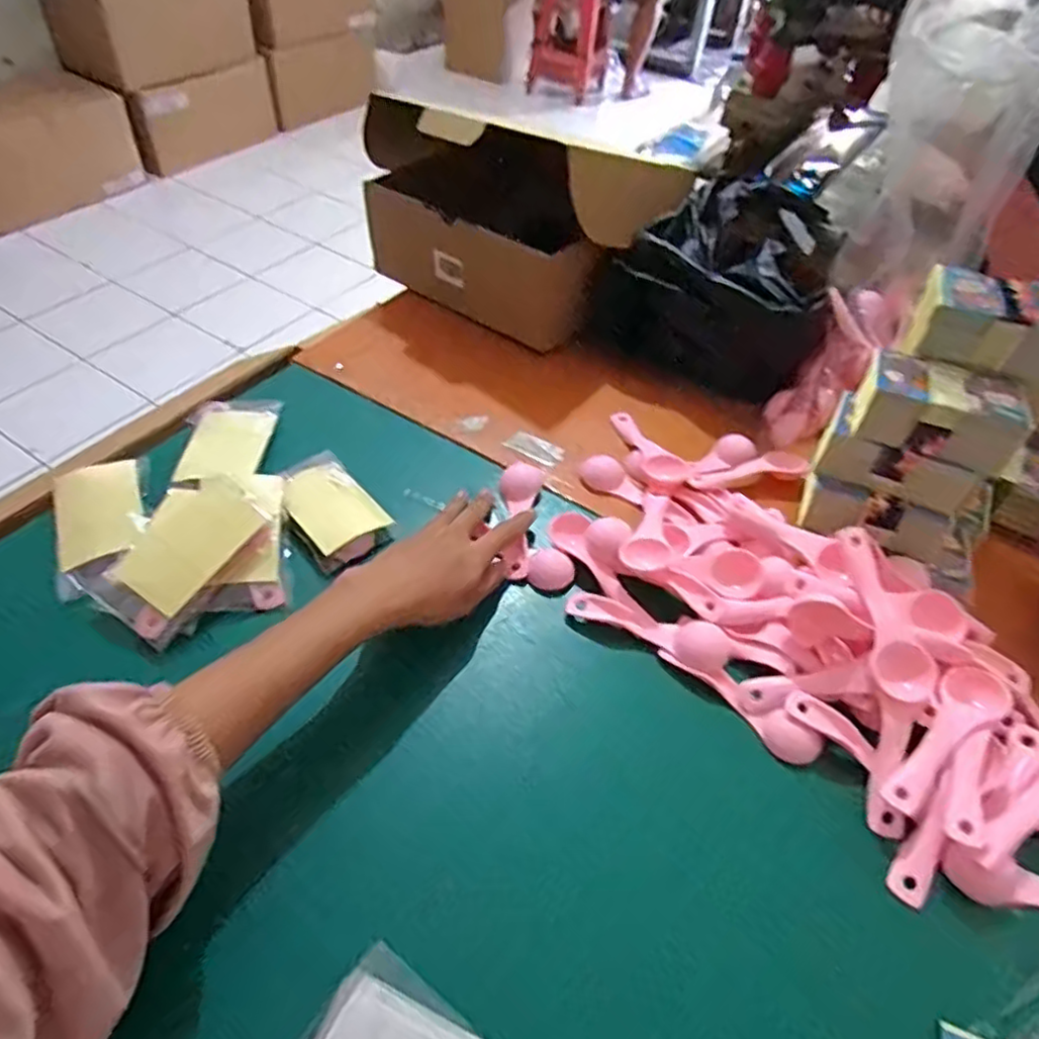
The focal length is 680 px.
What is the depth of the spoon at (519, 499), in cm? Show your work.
Edges: (529, 463), (508, 579)
Real span across the view ≈ 9.3 cm
Span in pixels = √((529 - 508)² + (579 - 463)²) = 118 px
Distance = focal length × real span / span in pixels = 680 × 9.3 / 118 = 53.6 cm
